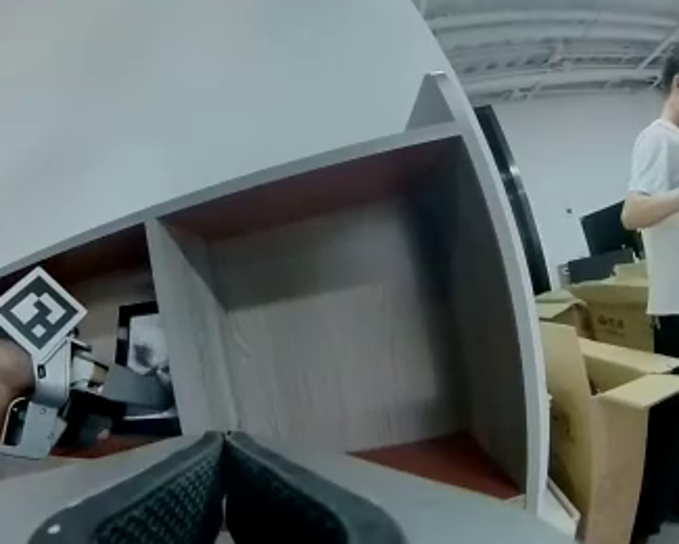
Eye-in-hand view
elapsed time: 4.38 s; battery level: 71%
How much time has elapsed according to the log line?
4.38 s
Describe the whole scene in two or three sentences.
A grey wooden shelf unit with reddish surfaces inside its compartments fills the middle of the view, with dark gripper fingers at the bottom edge. On the left, a hand and a device carrying a black-and-white square marker are by a compartment with a dark-framed item in it. On the right, a person in a white top stands near open cardboard boxes.
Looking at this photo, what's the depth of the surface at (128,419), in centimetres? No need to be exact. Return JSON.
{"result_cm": 26}
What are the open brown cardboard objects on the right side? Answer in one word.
Boxes
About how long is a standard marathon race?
About 42.2 kilometres
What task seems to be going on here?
Someone seems to be using hand-held grippers to handle items in a shelf unit.
